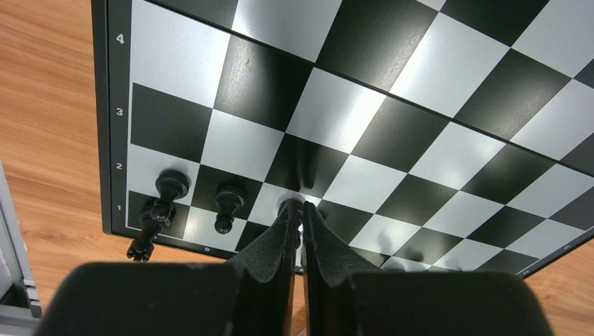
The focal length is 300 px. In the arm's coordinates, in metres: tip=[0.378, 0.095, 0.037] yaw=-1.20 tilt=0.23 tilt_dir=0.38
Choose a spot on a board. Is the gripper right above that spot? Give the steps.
Board: pixel (394, 110)
Where the gripper would land: (299, 194)
Error right in the image ~ 0.039 m
Error up in the image ~ 0.049 m
Image right, in the arm's axes = (cos(yaw), sin(yaw)) = (cos(-1.20), sin(-1.20)) = (0.362, -0.932)
Image up, in the arm's axes = (-sin(yaw), cos(yaw)) = (0.932, 0.362)
Move = error right * image right + error up * image up = 0.039 * (0.362, -0.932) + 0.049 * (0.932, 0.362) = (0.060, -0.019) m
New position = tip + move = (0.378, 0.095) + (0.060, -0.019) = (0.438, 0.076) m
Distance to move = sqrt(0.060**2 + (-0.019)**2) = 0.063 m
Lined up (within 0.02 m)? 0.063 >= 0.02, so no
